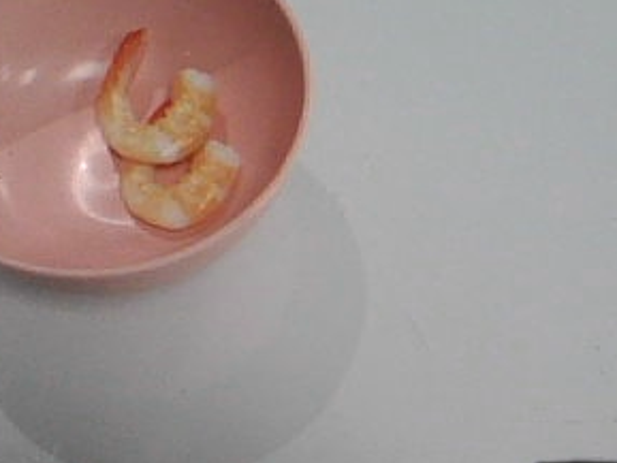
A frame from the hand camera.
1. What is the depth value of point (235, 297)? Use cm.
36.3 centimeters from the camera.
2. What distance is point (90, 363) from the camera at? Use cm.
About 35.0 centimeters from the camera.
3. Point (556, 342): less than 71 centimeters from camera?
yes
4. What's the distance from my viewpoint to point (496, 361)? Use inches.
I'd estimate 14.1 inches.
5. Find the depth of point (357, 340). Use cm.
It's 35.9 centimeters away.
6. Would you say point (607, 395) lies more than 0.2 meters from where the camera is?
yes
